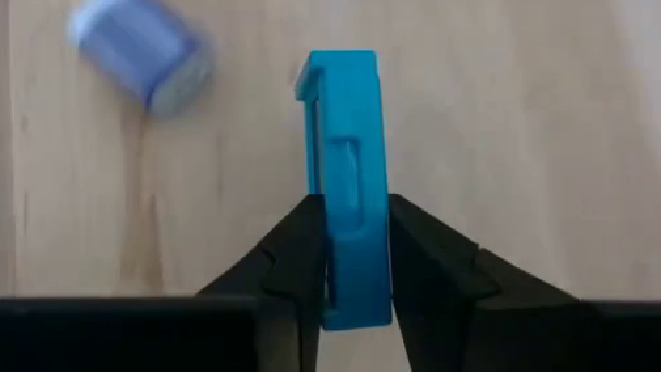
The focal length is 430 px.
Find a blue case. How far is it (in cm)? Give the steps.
Position in the image: (339, 92)
Edge pixels: (335, 51), (355, 328)
Size in the image = √((355 − 335)² + (328 − 51)²) = 278 px
Real size ≈ 6.1 cm
Distance from the camera = focal length × real size / size in the image = 430 × 6.1 / 278 = 9.4 cm
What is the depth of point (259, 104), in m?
0.151
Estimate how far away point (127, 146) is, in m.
0.146
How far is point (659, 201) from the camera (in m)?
0.153
